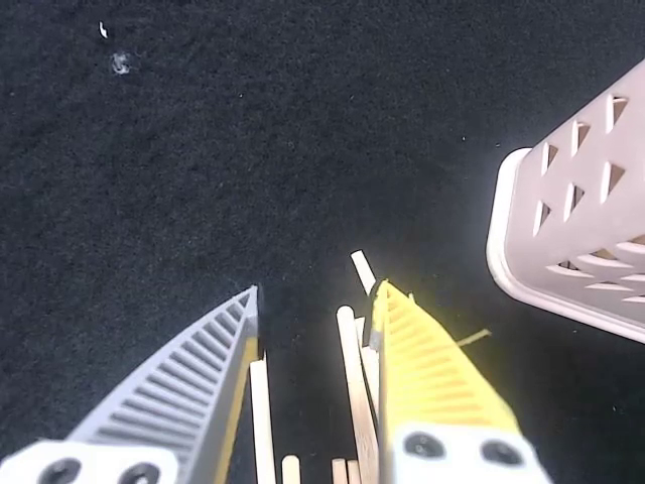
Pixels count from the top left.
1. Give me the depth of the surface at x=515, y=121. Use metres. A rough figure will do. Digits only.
0.22
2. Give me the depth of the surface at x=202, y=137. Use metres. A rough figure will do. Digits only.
0.18
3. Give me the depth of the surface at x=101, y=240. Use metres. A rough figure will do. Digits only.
0.16
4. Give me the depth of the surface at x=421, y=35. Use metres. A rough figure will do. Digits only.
0.23
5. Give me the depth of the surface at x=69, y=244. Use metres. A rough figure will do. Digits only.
0.16
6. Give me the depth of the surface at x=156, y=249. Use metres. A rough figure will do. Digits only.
0.17
